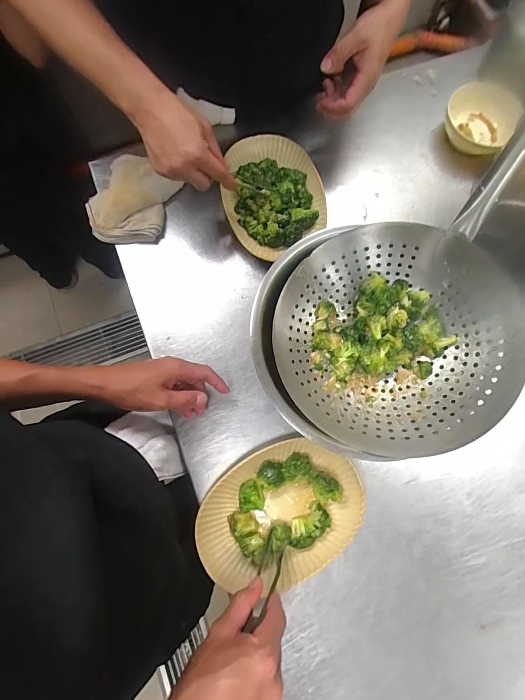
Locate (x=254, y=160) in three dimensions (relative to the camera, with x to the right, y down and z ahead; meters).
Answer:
(-0.013, -0.310, 0.553)

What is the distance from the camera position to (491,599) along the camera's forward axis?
0.46 metres

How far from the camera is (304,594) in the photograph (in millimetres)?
459

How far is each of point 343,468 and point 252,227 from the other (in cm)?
39.2

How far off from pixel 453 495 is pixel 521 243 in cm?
37.2

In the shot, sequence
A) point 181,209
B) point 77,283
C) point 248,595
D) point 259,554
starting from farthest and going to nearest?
point 77,283 → point 181,209 → point 259,554 → point 248,595

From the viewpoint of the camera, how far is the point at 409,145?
2.006 feet

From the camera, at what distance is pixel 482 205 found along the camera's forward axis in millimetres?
407

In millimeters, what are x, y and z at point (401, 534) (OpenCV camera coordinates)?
(198, 263, 481)

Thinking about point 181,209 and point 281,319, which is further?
point 181,209

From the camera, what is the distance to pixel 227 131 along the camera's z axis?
24.15 inches

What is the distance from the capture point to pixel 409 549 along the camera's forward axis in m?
0.48

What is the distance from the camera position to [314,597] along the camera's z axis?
459mm

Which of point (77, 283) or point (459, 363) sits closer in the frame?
point (459, 363)

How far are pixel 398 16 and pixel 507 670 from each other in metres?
0.88

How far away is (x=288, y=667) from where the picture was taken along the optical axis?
17.24 inches

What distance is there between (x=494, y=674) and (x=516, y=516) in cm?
19.8

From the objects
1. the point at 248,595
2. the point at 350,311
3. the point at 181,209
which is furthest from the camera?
the point at 181,209

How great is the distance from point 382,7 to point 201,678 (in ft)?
2.58

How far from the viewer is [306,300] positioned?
18.82 inches

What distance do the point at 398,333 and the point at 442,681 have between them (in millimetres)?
455

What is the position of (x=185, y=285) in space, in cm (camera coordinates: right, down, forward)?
(-13.0, -10.9, 57.1)
